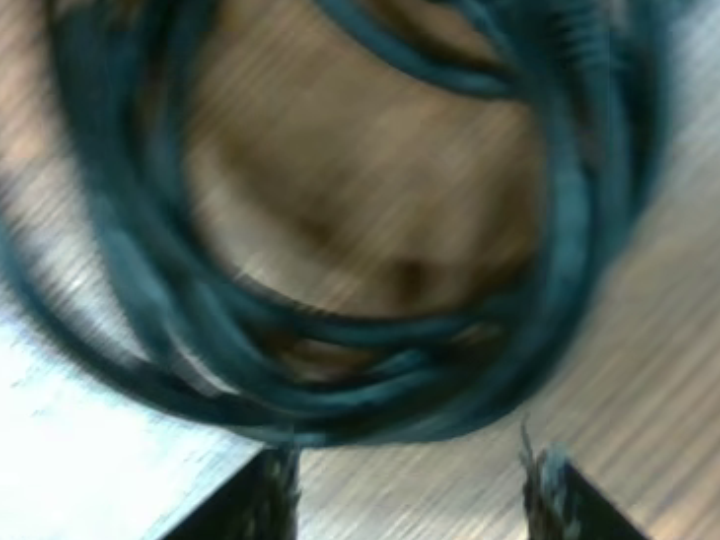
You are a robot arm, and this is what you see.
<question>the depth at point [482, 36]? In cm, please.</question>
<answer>~12.7 cm</answer>
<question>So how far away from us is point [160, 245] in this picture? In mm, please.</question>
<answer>~132 mm</answer>
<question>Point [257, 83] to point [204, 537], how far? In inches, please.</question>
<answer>~3.5 in</answer>
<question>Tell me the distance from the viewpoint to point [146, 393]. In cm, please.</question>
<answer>~13.5 cm</answer>
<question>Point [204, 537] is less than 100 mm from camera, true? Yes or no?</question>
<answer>Yes</answer>
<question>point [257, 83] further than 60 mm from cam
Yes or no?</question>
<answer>Yes</answer>
